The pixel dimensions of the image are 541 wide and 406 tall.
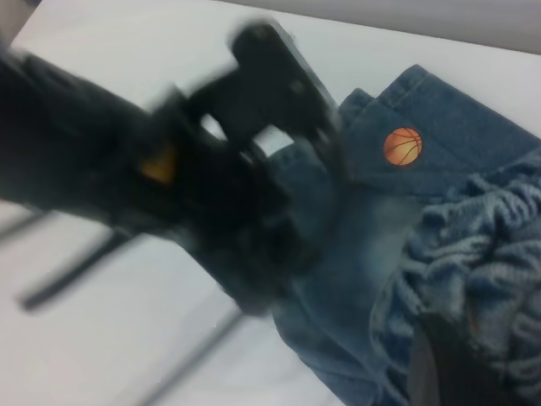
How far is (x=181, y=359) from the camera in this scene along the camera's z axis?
16.20 inches

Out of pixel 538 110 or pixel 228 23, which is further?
pixel 228 23

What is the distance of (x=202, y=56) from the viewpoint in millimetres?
563

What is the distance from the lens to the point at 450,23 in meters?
0.434

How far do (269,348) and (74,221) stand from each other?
0.905ft

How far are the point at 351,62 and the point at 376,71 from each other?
0.027 m

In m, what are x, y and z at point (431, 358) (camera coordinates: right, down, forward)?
(0.030, 0.029, 0.100)

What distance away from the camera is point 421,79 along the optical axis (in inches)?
15.52

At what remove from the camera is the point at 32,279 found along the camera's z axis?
543mm

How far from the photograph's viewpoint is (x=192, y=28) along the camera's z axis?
0.594 meters

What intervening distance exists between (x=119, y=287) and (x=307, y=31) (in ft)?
0.959

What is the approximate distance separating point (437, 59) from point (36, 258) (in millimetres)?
435

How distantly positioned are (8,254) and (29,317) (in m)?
0.098

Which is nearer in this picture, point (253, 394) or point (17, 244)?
point (253, 394)

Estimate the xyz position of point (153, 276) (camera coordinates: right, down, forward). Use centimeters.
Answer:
(-10.3, 6.5, 46.0)

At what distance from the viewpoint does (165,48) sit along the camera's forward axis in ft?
1.976

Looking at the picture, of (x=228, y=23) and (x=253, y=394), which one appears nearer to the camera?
(x=253, y=394)

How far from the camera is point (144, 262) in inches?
18.62

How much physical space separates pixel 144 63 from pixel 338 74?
0.851ft

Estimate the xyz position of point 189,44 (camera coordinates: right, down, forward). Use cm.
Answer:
(-8.9, -17.5, 58.4)

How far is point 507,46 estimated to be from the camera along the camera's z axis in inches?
15.79
